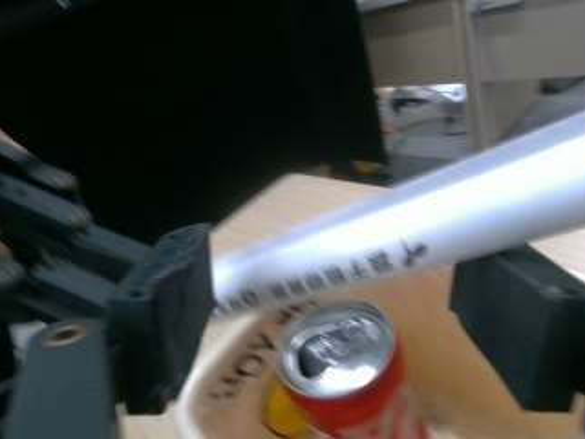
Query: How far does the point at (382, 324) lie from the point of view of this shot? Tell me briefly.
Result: 174 millimetres.
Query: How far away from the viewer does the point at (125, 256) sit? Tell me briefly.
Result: Close to 140 millimetres.
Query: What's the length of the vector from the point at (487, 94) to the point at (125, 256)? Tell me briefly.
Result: Just about 1905 millimetres.
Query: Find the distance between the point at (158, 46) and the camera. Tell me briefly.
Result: I'd say 1209 millimetres.
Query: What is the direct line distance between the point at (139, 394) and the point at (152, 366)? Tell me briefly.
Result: Somewhere around 6 millimetres.
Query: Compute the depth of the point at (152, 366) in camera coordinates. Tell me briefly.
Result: I'd say 71 millimetres.
